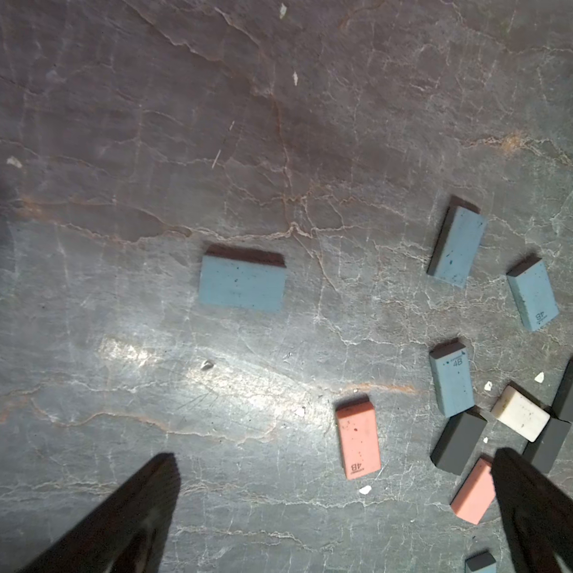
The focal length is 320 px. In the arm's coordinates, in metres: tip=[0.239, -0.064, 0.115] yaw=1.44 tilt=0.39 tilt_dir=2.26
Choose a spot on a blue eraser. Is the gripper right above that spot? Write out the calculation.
Blue eraser: pixel (242, 282)
Going straight down, the gripper lands at: (287, 338)
Gap right in the image ≈ -0.025 m
Gap up in the image ≈ 0.035 m
Image right, in the arm's axes = (cos(yaw), sin(yaw)) = (cos(1.44), sin(1.44)) = (0.130, 0.991)
Image up, in the arm's axes = (-sin(yaw), cos(yaw)) = (-0.991, 0.130)
Move = gap right · image right + gap up · image up = -0.025 · (0.130, 0.991) + 0.035 · (-0.991, 0.130) = (-0.038, -0.020) m
New position = tip + move = (0.239, -0.064) + (-0.038, -0.020) = (0.201, -0.084) m
Length of the move = √((-0.038)² + (-0.020)²) = 0.043 m
Lined up (within 0.02 m)? 0.043 ≥ 0.02, so no
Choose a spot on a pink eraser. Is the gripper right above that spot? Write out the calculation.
Pink eraser: pixel (359, 440)
Going straight down, the gripper lands at: (287, 338)
Gap right in the image ≈ 0.044 m
Gap up in the image ≈ -0.067 m
Image right, in the arm's axes = (cos(yaw), sin(yaw)) = (cos(1.44), sin(1.44)) = (0.130, 0.991)
Image up, in the arm's axes = (-sin(yaw), cos(yaw)) = (-0.991, 0.130)
Move = gap right · image right + gap up · image up = 0.044 · (0.130, 0.991) + (-0.067) · (-0.991, 0.130) = (0.072, 0.035) m
New position = tip + move = (0.239, -0.064) + (0.072, 0.035) = (0.311, -0.029) m
Length of the move = √(0.072² + 0.035²) = 0.080 m
Lined up (within 0.02 m)? 0.080 ≥ 0.02, so no
